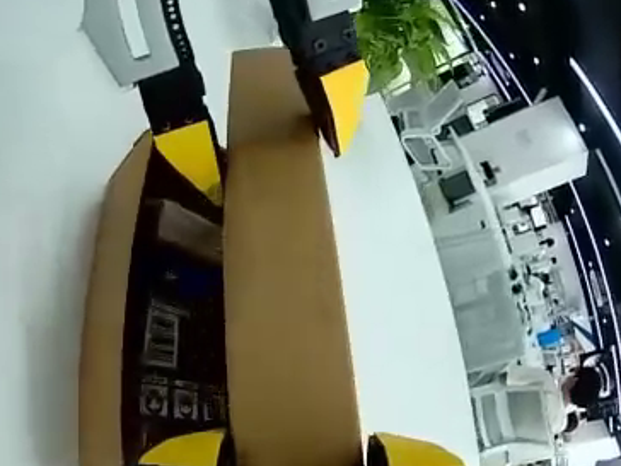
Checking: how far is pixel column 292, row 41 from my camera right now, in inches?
4.8 inches.
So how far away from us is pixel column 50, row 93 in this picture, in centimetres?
24.6 centimetres.
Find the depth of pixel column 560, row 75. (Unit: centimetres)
413.8 centimetres.
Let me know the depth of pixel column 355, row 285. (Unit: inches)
20.8 inches.
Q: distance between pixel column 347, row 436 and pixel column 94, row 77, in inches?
14.7 inches.
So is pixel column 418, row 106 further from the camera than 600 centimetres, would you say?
No.
